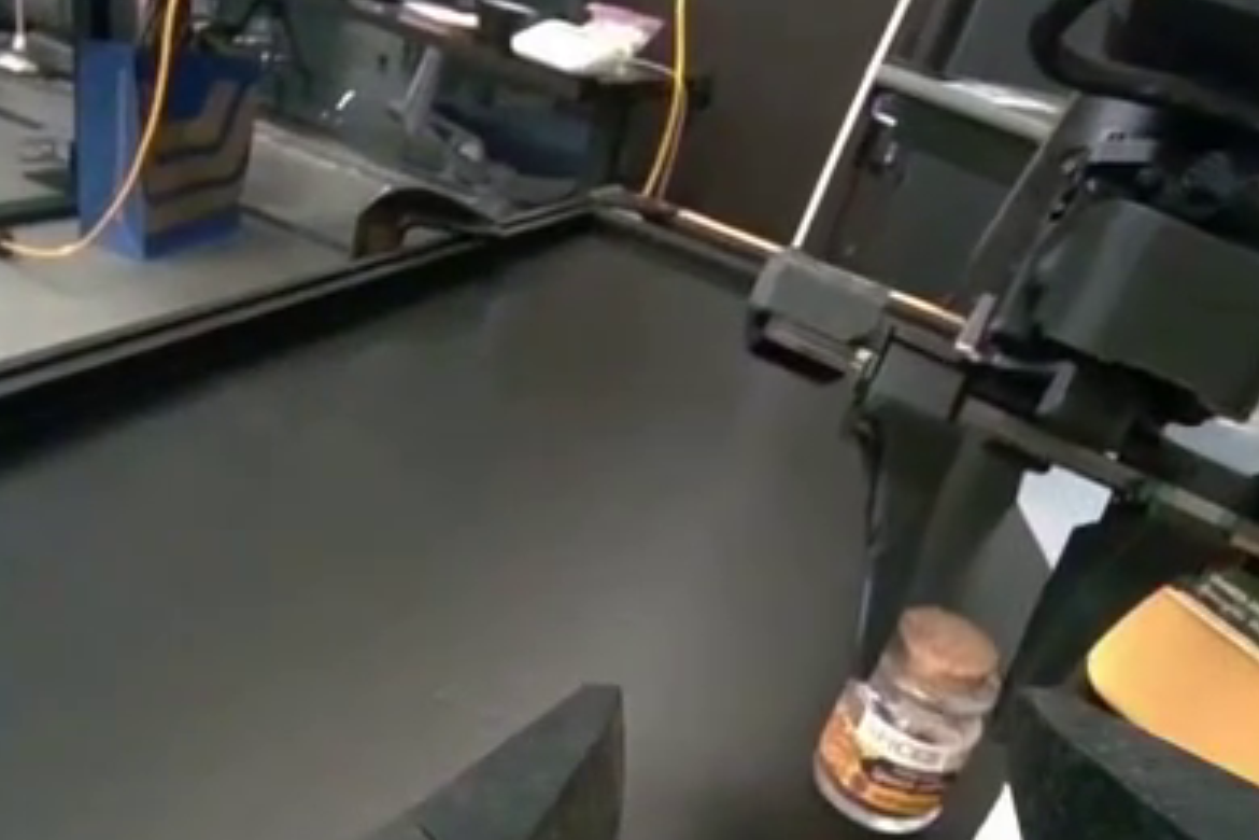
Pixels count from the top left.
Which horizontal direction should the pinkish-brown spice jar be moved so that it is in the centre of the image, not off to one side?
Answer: left
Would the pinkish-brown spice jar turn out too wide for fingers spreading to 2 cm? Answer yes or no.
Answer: yes
